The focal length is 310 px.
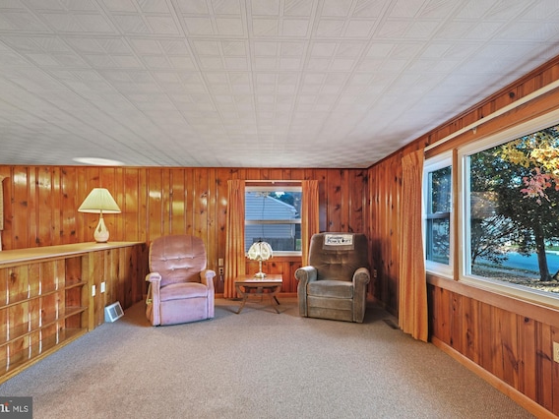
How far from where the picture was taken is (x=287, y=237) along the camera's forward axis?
17.6ft

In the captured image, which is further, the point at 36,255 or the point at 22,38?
the point at 36,255

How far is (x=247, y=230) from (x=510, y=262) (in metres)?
3.79

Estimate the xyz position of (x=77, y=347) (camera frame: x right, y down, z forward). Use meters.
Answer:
(-2.01, 1.37, 3.05)

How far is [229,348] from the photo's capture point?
2986mm

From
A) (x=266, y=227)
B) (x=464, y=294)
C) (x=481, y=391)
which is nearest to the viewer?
(x=481, y=391)

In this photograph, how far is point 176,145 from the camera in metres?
3.75

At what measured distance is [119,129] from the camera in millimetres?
3126

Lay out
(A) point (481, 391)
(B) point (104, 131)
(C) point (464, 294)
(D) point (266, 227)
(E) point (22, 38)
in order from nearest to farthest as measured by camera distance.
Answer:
(E) point (22, 38) → (A) point (481, 391) → (C) point (464, 294) → (B) point (104, 131) → (D) point (266, 227)

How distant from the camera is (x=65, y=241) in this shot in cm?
510

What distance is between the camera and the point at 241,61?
5.91 feet

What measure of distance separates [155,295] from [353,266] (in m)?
2.64

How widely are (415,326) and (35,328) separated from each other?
3747 mm

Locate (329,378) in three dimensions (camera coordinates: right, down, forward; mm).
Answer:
(389, 1319, 2400)

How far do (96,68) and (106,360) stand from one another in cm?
241

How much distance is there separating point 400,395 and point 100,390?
2146 mm

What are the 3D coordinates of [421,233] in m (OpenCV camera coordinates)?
(1.48, 0.25, 3.20)

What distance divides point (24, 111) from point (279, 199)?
11.7 feet

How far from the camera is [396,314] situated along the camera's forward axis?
13.2 ft

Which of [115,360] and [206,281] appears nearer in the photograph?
[115,360]

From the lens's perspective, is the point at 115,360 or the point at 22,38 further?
the point at 115,360

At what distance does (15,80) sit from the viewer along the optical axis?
203cm

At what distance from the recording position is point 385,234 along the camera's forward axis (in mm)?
4472
